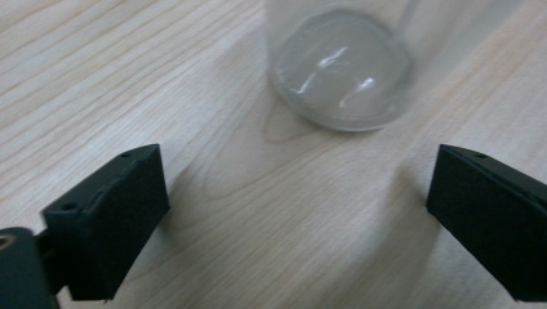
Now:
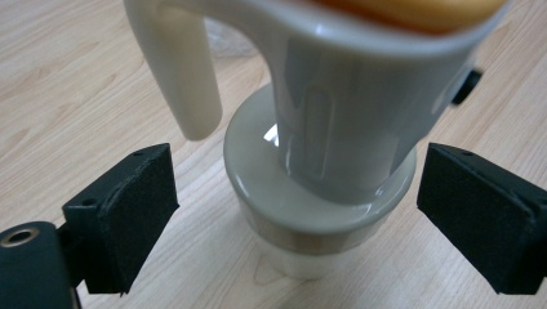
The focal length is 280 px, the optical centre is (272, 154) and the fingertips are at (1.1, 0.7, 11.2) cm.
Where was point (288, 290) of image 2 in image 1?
[319, 150]
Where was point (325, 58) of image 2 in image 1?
out of view
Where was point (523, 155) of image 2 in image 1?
out of view
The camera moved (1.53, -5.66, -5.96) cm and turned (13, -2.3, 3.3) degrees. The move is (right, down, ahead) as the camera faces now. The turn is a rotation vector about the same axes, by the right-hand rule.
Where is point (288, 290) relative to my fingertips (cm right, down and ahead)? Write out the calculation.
Match in image 1: (319, 150)
Lens distortion: small
Corrected for the turn = (319, 150) rotated by (-13, 2.3, -3.3) degrees = (333, 211)
Parallax in y = 211 − 290 = -79 px
Pixels from centre = 211 − 154 = 57 px
Depth = (focal length × move down − pixels from centre × move ahead) / parallax = (280 × (-5.66) − 57 × (-5.96)) / (-79) = (-1584.8 − (-339.72)) / (-79) = -1245.08 / (-79) = 15.8 cm
Right of the camera = (x − centre x) × depth / focal length = (288 − 272) × 15.8 / 280 = 0.9 cm
Down from the camera = (y − centre y) × depth / focal length = (290 − 154) × 15.8 / 280 = 7.7 cm
From the fingertips = (right, down, depth) − fingertips = (0.9, 7.7, 15.8) − (1.1, 0.7, 11.2) = (-0.2, 7.0, 4.6) cm
Between the fingers? no
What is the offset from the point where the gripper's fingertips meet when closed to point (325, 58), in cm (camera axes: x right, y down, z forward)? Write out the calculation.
Match in image 1: out of view, so can't triangulate
Depth ≈ 5.9 cm
Right of the camera = (x − centre x) × depth / focal length = (325 − 272) × 5.9 / 280 = 1.1 cm
Down from the camera = (y − centre y) × depth / focal length = (58 − 154) × 5.9 / 280 = -2.0 cm
From the fingertips = (right, down, depth) − fingertips = (1.1, -2.0, 5.9) − (1.1, 0.7, 11.2) = (0.0, -2.7, -5.3) cm
Between the fingers? no
